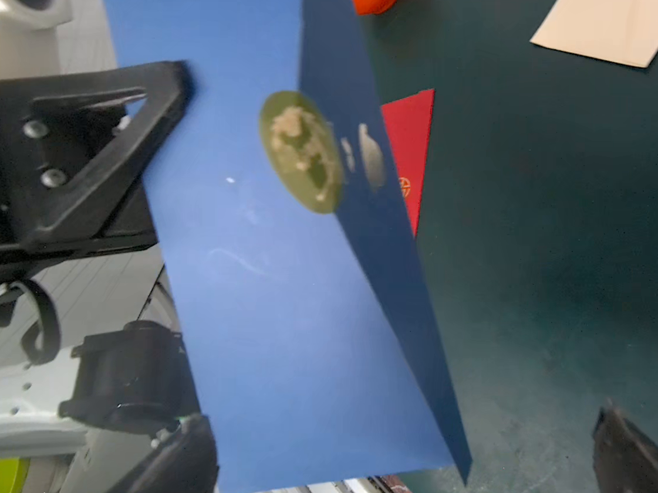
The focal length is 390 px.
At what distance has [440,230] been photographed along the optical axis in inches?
13.78

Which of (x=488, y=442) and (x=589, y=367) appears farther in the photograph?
(x=488, y=442)

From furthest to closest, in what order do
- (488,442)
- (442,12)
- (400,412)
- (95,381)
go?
(442,12), (95,381), (488,442), (400,412)

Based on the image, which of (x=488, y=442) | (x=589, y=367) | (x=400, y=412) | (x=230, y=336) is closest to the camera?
(x=400, y=412)

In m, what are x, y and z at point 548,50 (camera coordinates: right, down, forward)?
(0.198, -0.165, 0.317)

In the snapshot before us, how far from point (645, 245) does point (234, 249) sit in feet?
0.83

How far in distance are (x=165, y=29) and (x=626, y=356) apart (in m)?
0.29

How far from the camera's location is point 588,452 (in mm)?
229

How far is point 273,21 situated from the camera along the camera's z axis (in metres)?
0.14

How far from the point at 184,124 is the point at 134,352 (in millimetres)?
296

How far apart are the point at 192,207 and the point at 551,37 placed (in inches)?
13.37

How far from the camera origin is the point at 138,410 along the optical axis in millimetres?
393

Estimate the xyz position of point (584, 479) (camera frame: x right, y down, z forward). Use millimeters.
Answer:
(156, 133, 227)

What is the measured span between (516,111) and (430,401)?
285mm

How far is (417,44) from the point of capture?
0.44 m

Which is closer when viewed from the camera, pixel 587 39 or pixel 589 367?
pixel 589 367

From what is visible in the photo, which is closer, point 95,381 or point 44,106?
point 44,106

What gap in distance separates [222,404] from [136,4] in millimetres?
151

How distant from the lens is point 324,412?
147 millimetres

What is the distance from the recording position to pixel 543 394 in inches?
10.04

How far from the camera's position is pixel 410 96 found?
0.43 meters

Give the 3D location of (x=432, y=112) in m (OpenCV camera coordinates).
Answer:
(0.111, -0.132, 0.397)

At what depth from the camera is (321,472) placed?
152mm
